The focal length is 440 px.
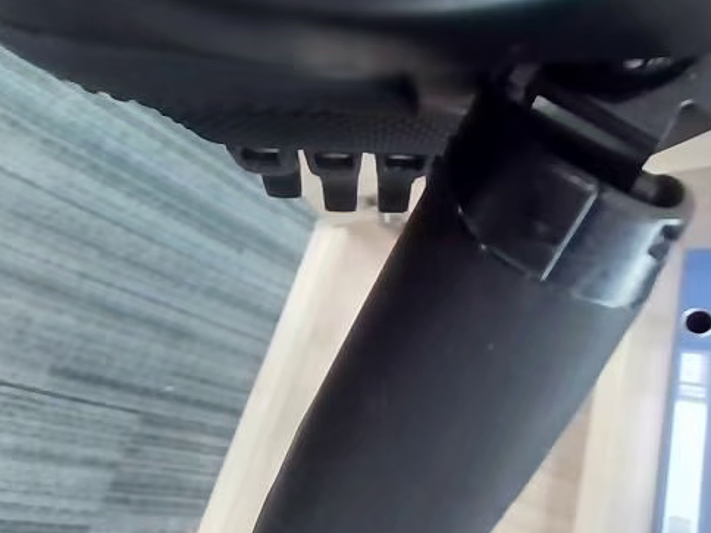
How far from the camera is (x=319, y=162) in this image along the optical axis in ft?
0.423

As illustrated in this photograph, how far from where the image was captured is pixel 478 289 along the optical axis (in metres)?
0.053

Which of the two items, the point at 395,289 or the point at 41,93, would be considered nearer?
the point at 395,289

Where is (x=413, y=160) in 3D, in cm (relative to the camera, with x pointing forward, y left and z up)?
(11.7, -1.5, 2.8)

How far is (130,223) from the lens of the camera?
54.2 cm

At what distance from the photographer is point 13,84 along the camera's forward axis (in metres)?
0.482

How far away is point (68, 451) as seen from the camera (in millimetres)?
495

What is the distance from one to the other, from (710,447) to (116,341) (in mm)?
604

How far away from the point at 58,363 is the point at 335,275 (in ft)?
1.081

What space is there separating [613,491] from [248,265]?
0.503 m

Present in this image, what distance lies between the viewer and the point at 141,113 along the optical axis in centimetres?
55.6

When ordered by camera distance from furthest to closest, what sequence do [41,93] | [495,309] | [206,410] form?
[206,410] → [41,93] → [495,309]

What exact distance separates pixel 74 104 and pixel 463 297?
585mm

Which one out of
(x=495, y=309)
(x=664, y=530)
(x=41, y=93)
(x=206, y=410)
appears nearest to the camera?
(x=495, y=309)

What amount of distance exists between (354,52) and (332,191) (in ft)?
0.362

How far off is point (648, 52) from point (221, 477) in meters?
0.651

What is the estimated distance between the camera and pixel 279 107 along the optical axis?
65 millimetres

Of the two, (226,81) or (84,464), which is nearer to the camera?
(226,81)

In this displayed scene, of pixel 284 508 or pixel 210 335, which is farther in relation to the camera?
pixel 210 335

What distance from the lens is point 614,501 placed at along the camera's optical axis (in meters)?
0.293

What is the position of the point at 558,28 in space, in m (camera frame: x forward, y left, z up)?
(0.042, -0.020, 0.024)

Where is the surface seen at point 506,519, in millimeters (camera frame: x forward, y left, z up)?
(646, -231, -391)

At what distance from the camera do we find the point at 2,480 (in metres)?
0.459
